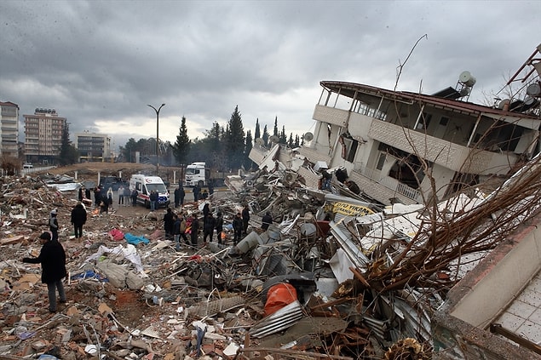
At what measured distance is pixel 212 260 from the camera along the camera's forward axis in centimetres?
827

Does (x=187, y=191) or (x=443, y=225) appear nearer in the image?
(x=443, y=225)

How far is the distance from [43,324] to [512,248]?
6704 mm

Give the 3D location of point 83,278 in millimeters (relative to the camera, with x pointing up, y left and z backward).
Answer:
(-2121, 4023, -6645)

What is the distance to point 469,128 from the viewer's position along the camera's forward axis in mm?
15672

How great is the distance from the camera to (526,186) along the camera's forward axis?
3.78 meters

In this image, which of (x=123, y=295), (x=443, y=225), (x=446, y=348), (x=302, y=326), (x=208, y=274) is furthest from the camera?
(x=208, y=274)

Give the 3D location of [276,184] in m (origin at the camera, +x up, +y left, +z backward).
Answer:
(-0.22, -0.31, -16.11)

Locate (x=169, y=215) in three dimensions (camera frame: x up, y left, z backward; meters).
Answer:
(-1.31, 3.71, -11.34)

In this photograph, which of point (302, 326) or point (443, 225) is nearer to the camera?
point (443, 225)

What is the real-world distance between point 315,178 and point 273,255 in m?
8.38

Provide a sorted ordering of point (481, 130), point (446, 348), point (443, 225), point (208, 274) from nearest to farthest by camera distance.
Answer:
point (446, 348)
point (443, 225)
point (208, 274)
point (481, 130)

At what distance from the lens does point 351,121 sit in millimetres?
18547

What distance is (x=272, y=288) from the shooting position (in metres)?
5.86

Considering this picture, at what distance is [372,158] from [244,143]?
49648mm

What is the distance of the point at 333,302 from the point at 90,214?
13.5 m

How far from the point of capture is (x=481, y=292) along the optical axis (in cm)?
342

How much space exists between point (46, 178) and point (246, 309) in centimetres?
2779

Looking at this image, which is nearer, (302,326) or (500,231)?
(500,231)

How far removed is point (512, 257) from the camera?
366cm

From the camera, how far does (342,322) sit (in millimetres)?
4691

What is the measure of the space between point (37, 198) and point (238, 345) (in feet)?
48.4

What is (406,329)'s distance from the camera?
14.5ft
